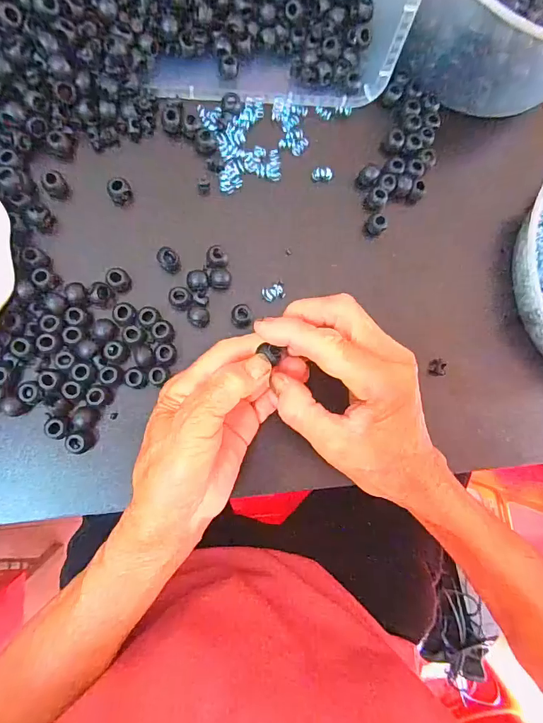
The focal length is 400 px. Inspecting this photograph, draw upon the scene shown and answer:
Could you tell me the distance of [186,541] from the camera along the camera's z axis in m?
0.242

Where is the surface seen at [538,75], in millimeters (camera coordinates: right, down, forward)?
(192, -206, 291)

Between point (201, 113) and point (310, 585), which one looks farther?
point (310, 585)

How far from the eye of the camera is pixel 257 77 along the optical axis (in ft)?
1.028

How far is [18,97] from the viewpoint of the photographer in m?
0.267

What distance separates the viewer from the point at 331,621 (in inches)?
13.50

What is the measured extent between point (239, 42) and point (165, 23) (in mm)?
54

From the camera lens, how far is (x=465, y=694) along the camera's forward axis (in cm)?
66.9

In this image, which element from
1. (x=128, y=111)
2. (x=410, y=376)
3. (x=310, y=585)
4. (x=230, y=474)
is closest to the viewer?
(x=410, y=376)

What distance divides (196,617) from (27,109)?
0.372 metres

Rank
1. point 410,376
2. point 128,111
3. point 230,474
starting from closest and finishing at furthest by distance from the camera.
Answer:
point 410,376, point 230,474, point 128,111

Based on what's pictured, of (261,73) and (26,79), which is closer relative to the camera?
(26,79)

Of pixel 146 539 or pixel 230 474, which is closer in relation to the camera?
pixel 146 539

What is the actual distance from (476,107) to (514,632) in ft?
1.307

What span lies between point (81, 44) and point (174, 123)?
0.239 ft

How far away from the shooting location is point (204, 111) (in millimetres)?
305

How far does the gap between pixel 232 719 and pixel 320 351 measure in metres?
0.205

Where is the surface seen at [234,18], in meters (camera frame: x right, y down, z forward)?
(-0.027, -0.254, 0.299)

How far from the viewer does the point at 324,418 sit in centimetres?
22.7

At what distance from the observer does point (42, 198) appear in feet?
0.945

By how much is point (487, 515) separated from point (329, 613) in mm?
173

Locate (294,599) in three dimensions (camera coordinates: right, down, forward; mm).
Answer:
(20, 208, 353)

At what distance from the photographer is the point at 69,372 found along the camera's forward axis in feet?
0.890
